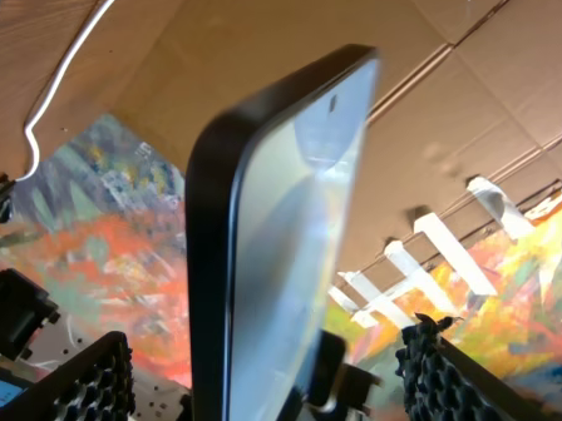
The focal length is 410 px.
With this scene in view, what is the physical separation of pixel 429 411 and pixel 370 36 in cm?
83.1

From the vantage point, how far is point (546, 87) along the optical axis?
2.750 ft

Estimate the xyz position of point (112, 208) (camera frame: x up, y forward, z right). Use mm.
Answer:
(5, 1097, -466)

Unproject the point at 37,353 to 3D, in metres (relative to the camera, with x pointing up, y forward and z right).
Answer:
(-0.160, 0.436, -0.272)

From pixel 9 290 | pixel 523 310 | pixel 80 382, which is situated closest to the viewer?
pixel 80 382

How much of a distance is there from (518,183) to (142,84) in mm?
880

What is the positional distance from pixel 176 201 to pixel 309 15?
0.563 metres

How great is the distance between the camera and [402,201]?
3.314 feet

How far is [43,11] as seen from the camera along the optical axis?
327mm

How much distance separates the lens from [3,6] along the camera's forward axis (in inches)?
10.72

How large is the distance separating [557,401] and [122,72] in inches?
63.24

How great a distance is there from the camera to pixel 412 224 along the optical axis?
3.427ft

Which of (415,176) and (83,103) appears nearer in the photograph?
(83,103)

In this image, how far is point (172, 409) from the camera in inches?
18.92

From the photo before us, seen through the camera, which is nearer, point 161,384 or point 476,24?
point 161,384

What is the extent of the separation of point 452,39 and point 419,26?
0.227ft

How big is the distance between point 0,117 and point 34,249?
938mm

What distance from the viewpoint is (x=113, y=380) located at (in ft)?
0.269

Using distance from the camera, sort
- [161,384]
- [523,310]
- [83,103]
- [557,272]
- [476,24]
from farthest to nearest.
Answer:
[523,310] → [557,272] → [476,24] → [83,103] → [161,384]

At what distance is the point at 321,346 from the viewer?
24.1 centimetres

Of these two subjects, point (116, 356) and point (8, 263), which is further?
point (8, 263)

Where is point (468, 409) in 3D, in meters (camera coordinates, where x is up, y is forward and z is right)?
(-0.033, 0.070, 0.031)

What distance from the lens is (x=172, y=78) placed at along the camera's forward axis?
2.854 feet
